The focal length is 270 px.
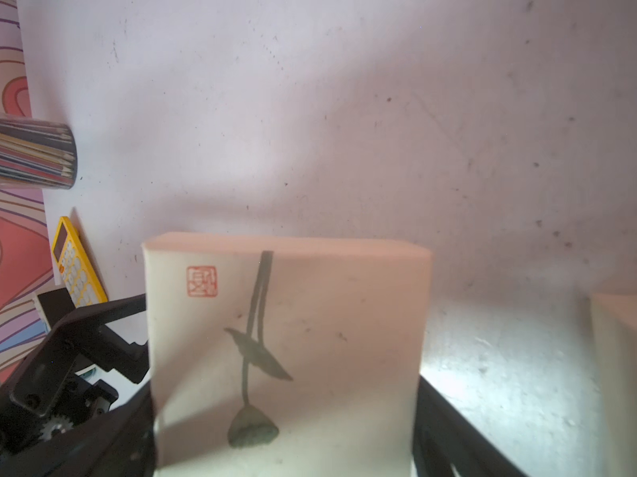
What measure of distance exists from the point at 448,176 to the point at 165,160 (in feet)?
0.72

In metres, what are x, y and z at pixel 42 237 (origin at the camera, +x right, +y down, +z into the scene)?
(-0.513, -0.001, 0.435)

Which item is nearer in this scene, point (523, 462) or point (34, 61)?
point (523, 462)

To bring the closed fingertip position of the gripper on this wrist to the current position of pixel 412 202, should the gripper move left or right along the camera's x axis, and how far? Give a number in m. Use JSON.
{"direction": "right", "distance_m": 0.056}

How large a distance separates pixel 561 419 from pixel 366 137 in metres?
0.14

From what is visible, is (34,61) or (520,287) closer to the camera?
(520,287)

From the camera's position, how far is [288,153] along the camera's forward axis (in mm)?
165

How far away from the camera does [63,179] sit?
12.34 inches

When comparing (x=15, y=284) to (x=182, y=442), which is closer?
(x=182, y=442)

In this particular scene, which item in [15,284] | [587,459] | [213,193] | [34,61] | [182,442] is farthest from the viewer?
[15,284]

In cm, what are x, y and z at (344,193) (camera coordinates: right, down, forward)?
(1.3, -2.3, 15.3)

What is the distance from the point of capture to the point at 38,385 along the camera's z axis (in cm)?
12.9

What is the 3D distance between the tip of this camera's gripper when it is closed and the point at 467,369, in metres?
0.09

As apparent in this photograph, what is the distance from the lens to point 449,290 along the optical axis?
0.447 feet

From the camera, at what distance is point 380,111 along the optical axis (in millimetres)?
140

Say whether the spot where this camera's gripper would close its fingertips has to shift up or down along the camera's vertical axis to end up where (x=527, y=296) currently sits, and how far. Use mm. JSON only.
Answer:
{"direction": "up", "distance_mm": 28}

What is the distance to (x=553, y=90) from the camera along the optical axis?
113 mm

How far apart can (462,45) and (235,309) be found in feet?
0.45

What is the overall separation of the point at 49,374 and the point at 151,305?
0.440 ft

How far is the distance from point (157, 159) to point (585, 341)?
29.2 cm

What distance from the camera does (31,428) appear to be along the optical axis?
12.3 cm

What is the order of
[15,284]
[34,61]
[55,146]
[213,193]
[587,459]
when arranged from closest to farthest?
1. [587,459]
2. [213,193]
3. [55,146]
4. [34,61]
5. [15,284]

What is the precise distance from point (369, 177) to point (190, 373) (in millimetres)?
116

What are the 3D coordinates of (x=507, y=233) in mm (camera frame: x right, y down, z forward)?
(78, -2, 124)

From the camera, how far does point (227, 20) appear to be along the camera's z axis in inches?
6.92

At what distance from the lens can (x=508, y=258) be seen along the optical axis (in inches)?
4.91

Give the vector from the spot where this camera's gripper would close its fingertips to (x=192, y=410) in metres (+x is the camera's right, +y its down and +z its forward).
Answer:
(-0.029, 0.000, -0.014)
